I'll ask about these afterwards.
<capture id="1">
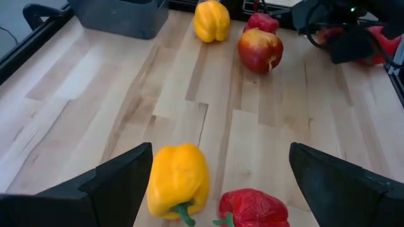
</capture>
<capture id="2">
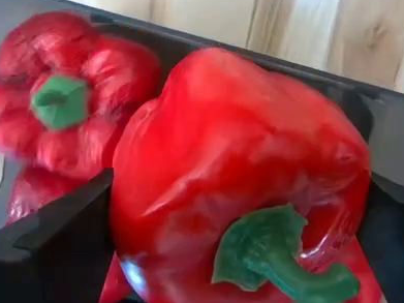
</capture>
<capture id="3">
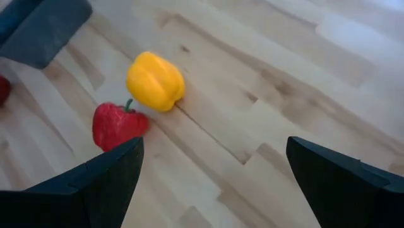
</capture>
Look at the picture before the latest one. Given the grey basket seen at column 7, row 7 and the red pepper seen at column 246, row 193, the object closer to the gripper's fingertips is the red pepper.
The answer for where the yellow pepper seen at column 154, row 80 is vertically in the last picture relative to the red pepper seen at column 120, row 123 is up.
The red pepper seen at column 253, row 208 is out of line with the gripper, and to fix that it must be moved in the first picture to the left.
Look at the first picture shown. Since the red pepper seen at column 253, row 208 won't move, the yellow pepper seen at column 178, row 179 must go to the right in the image to meet it.
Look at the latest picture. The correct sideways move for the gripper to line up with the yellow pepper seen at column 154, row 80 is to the left.
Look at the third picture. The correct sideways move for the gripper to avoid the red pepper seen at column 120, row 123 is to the right.
